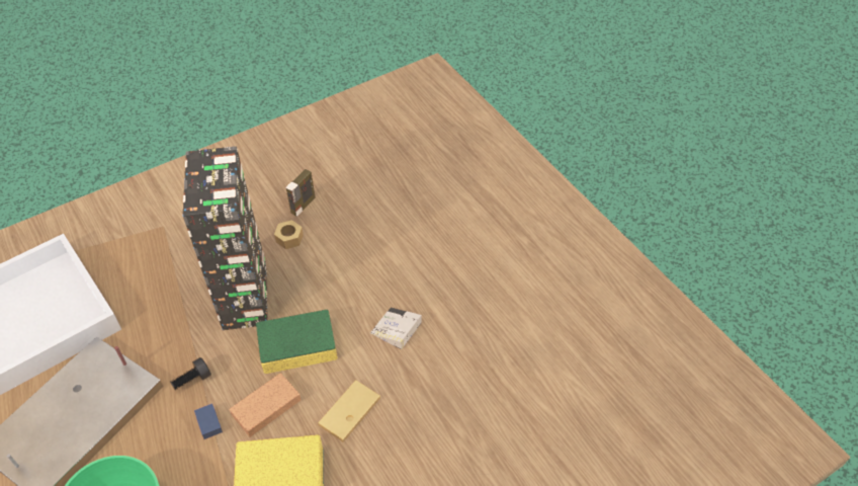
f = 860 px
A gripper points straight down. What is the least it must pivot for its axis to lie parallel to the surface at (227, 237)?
Around 0 degrees.
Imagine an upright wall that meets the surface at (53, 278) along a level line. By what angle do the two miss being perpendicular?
Around 0 degrees.
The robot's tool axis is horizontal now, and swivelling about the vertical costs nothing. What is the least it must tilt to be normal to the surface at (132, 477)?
Around 24 degrees.
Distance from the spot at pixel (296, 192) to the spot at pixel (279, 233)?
Around 7.1 cm.
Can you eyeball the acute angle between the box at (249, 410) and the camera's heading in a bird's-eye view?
Around 49 degrees.
